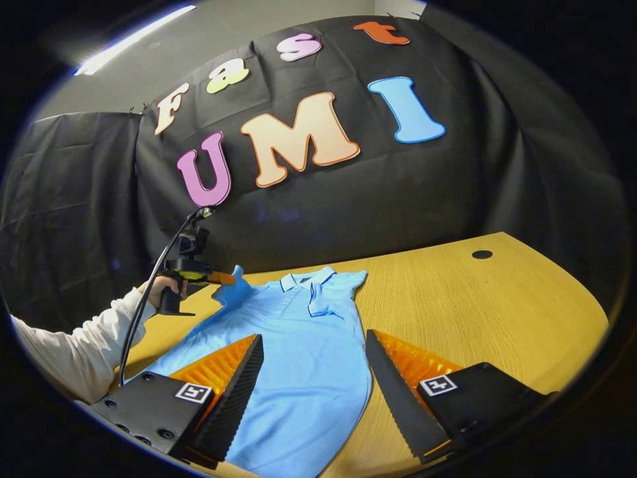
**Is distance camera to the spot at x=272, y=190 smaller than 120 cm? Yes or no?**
yes

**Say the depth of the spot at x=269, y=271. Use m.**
about 0.797 m

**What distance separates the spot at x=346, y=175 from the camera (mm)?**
about 620 mm

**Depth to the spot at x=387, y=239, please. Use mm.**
about 640 mm

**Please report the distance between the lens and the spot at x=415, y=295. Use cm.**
about 37.4 cm

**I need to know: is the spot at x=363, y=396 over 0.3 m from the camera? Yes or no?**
no

